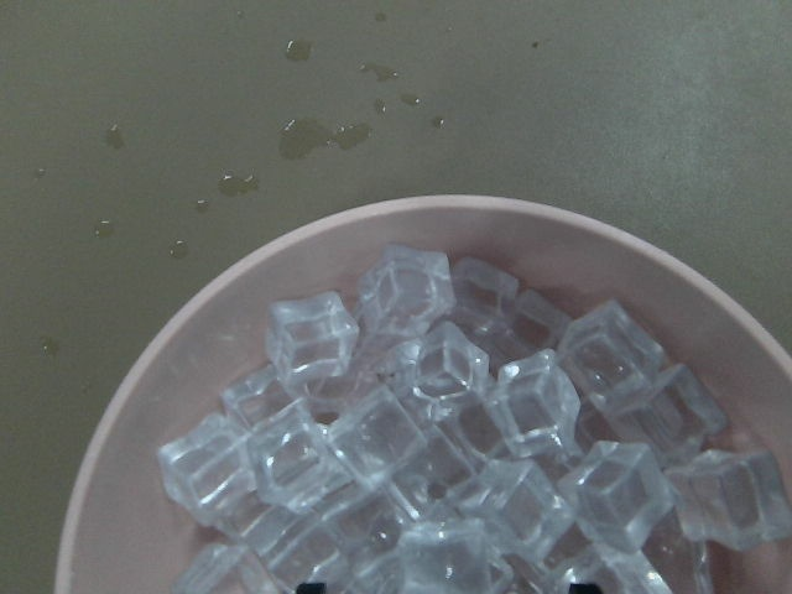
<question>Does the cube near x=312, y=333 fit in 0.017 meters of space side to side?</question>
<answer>no</answer>
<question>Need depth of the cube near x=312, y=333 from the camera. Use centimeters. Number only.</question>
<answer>18.2</answer>
